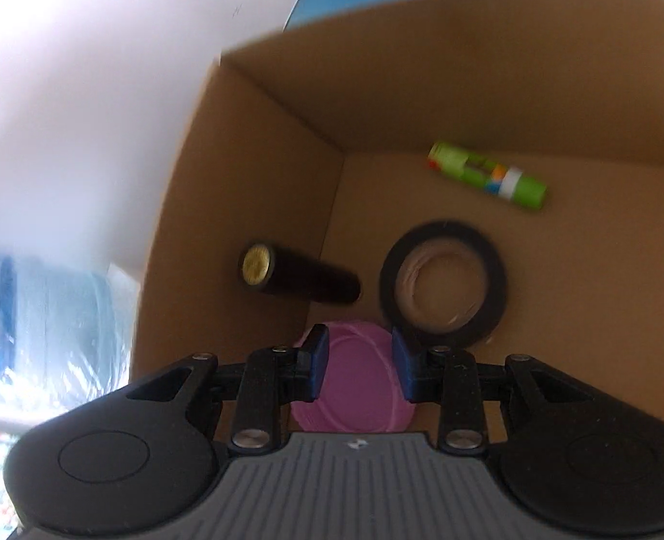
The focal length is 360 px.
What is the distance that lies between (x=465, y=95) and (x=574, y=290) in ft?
0.36

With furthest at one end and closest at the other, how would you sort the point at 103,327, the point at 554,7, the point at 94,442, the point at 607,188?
the point at 103,327
the point at 607,188
the point at 554,7
the point at 94,442

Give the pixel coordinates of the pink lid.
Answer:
[348, 383]

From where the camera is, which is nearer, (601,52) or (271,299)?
(601,52)

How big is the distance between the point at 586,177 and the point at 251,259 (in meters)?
0.18

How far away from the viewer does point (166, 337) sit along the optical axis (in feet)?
0.49

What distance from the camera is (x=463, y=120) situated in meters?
0.16

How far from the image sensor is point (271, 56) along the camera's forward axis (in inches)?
5.64

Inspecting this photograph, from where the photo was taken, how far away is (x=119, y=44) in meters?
0.56

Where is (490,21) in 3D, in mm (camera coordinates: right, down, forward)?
(53, -84, 93)

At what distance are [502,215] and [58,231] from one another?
78.7cm

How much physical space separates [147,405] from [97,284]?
0.58 m

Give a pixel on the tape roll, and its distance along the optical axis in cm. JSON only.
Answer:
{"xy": [442, 282], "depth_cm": 18.3}

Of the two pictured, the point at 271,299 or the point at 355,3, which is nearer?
the point at 271,299

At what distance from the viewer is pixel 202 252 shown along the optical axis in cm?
16.2

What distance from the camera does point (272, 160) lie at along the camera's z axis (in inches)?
7.42

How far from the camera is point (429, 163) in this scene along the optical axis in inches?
7.61

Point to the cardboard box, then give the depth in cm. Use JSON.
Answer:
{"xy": [266, 156], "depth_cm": 18.5}

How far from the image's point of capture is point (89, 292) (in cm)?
49.7

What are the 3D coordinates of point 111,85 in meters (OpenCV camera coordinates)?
(-0.476, -0.377, 0.584)
